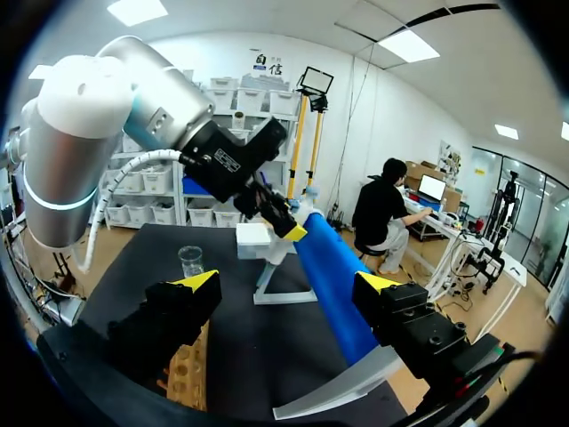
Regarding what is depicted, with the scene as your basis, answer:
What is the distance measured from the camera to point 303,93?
148.1 centimetres

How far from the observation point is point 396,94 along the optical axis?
2.308 meters

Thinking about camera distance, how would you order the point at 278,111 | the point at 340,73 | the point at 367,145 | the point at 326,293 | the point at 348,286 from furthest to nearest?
the point at 367,145, the point at 340,73, the point at 278,111, the point at 326,293, the point at 348,286

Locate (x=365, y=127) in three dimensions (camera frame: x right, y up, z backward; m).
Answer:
(1.139, 1.176, -2.415)

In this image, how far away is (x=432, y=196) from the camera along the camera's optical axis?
1.591 m

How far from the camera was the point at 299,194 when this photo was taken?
2500 millimetres

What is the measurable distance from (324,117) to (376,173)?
4.008ft

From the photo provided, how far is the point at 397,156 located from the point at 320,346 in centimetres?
320.5

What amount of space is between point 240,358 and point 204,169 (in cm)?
33.5

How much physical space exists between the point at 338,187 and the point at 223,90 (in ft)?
6.428

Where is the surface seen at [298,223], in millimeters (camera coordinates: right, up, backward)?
(15, -24, -279)

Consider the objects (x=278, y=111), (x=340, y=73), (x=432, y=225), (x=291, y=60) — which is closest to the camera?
(x=432, y=225)

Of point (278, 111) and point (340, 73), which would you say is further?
point (340, 73)

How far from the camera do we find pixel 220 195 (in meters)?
0.203

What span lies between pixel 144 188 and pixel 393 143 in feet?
11.593

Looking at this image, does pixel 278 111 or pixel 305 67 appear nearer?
pixel 278 111

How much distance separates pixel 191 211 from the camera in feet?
6.035

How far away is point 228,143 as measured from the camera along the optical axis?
182 mm

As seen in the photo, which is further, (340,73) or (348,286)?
(340,73)

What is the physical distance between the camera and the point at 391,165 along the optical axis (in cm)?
135.7

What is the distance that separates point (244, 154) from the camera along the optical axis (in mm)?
191

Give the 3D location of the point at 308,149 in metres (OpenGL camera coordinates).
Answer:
(0.253, 0.753, -2.322)

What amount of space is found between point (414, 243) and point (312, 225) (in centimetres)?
297.9
